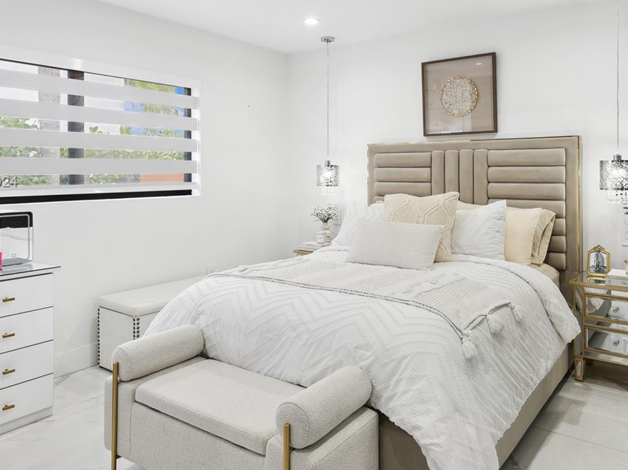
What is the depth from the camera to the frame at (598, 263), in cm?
311.4
